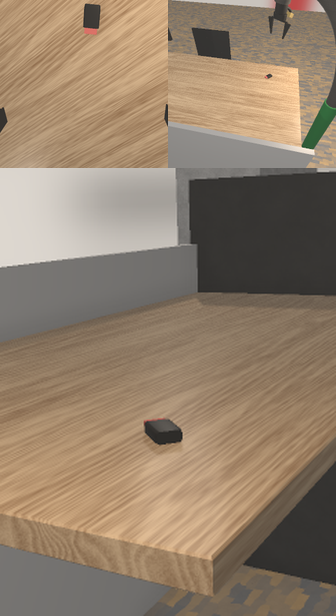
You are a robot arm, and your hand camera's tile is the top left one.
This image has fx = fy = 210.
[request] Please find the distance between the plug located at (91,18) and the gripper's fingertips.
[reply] 29 cm
